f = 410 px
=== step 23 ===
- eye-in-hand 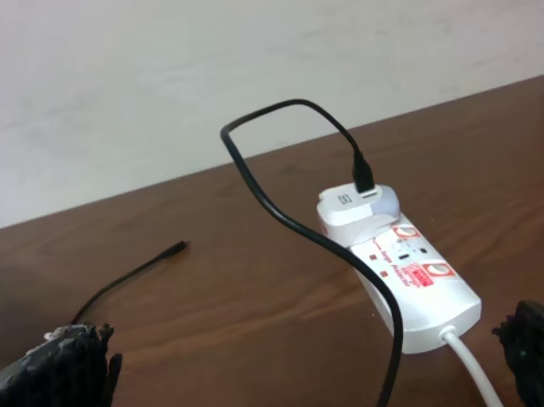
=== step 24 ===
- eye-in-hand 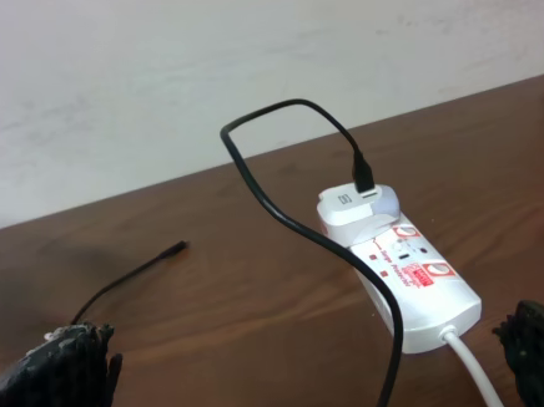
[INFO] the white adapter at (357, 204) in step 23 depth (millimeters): 340
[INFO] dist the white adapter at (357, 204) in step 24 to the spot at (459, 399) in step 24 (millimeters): 162
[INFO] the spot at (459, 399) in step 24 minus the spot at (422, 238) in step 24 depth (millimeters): -102
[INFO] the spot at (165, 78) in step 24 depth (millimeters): 558
